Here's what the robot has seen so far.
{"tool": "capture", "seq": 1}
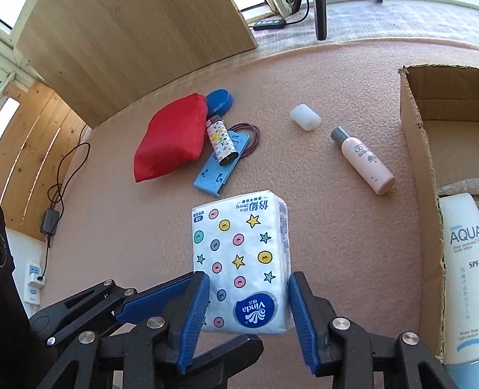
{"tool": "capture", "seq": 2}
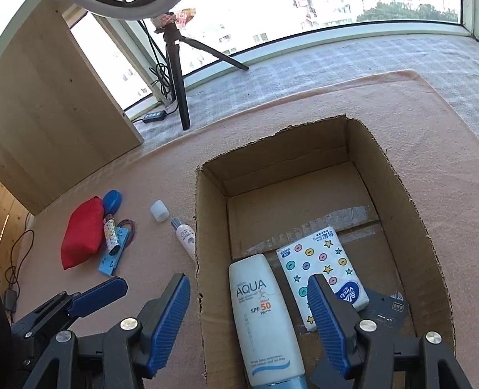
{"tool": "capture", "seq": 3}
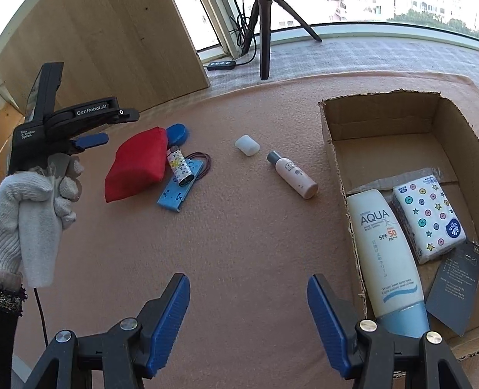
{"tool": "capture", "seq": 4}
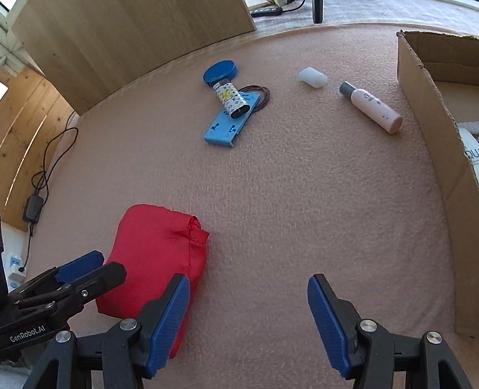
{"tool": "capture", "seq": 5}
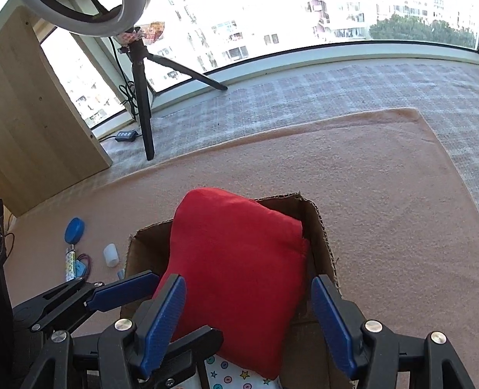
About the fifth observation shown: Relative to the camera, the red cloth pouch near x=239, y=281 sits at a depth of 140 millimetres.
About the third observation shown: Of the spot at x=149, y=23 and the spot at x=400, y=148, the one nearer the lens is the spot at x=400, y=148.
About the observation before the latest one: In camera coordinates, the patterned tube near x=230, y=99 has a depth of 250 millimetres.
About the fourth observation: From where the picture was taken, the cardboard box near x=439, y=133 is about 124 millimetres away.
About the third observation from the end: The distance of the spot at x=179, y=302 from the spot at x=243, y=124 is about 289 millimetres.
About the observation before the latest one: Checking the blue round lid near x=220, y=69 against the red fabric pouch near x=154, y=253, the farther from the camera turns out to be the blue round lid.
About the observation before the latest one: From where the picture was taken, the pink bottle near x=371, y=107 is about 179 millimetres away.
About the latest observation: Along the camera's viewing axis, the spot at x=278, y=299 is 140 millimetres out.
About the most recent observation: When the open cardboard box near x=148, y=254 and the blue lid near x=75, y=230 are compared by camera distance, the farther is the blue lid.
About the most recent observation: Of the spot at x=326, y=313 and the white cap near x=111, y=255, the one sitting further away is the white cap near x=111, y=255.
